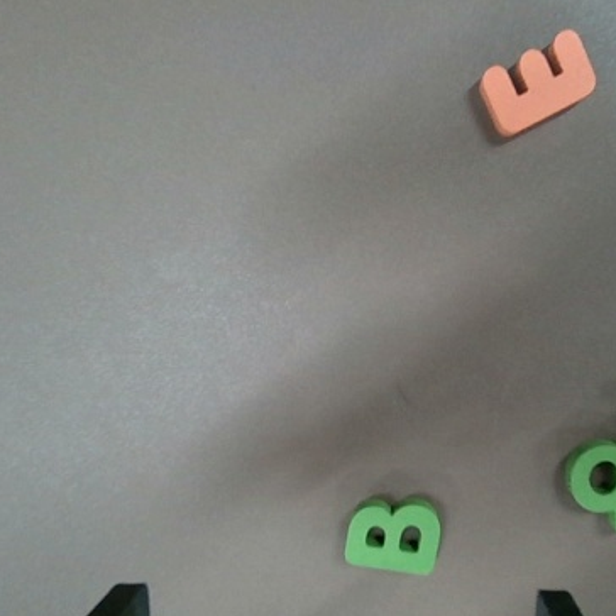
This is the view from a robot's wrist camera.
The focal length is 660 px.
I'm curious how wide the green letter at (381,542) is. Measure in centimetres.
2 centimetres
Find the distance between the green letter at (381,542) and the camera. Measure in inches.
9 inches
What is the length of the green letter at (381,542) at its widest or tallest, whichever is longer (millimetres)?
31 millimetres
